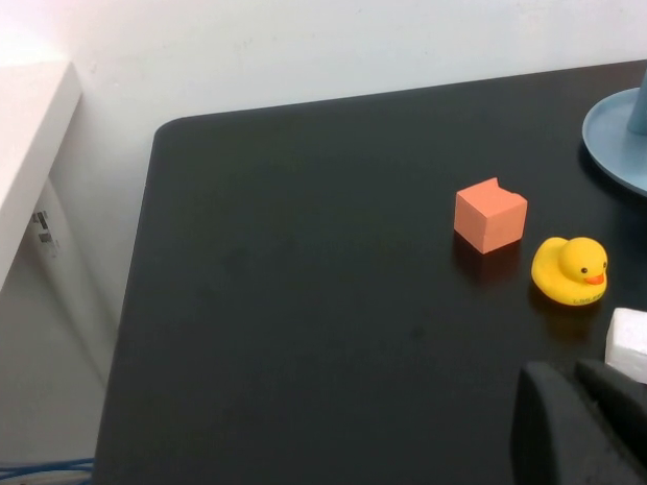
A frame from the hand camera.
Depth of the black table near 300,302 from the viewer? 17.9 inches or so.
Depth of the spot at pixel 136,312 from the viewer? 18.2 inches or so.
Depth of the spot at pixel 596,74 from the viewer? 26.8 inches or so.
